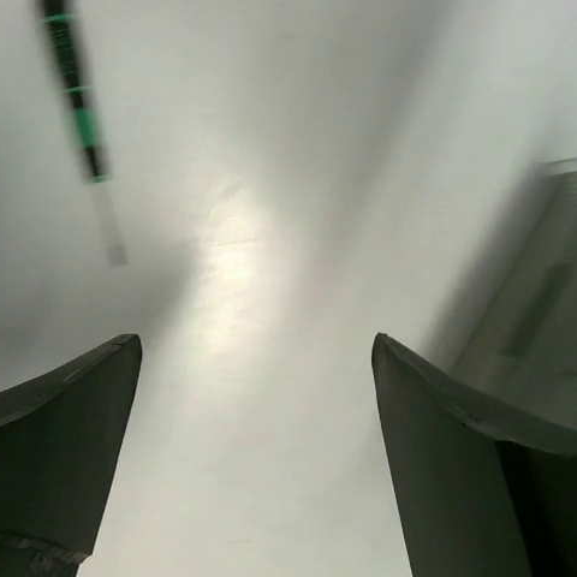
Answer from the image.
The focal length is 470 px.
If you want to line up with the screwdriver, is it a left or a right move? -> Left
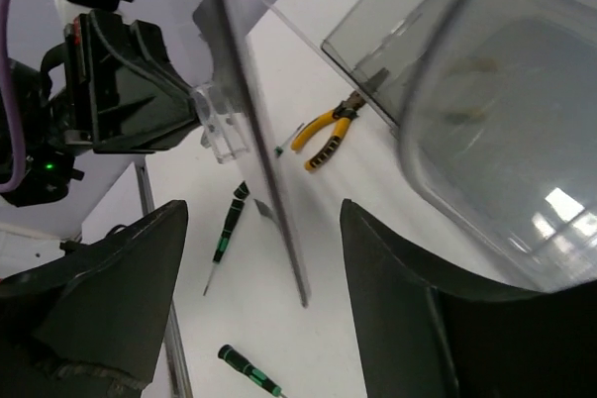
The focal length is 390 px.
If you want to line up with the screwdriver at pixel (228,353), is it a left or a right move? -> Left
